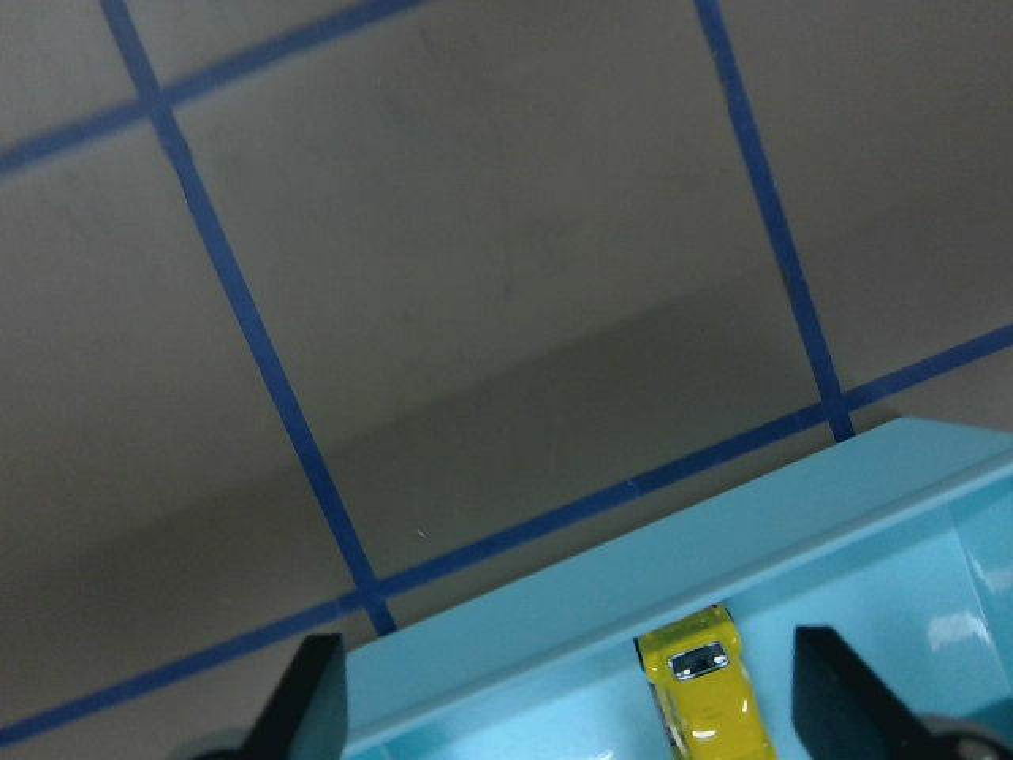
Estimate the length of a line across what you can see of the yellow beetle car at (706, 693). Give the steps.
True size ~ 4.3 cm
Edge pixels: (658, 708), (747, 681)
Apparent size = sqrt((747 - 658)**2 + (708 - 681)**2) = 93 px
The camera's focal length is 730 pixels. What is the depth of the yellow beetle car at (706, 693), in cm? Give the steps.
Depth = focal length * true size / apparent size = 730 * 4.3 / 93 = 33.8 cm
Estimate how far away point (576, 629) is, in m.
0.274
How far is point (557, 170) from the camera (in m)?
0.331
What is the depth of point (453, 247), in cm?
33.4
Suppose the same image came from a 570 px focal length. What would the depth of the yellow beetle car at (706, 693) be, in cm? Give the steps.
Depth = focal length * true size / apparent size = 570 * 4.3 / 93 = 26.4 cm
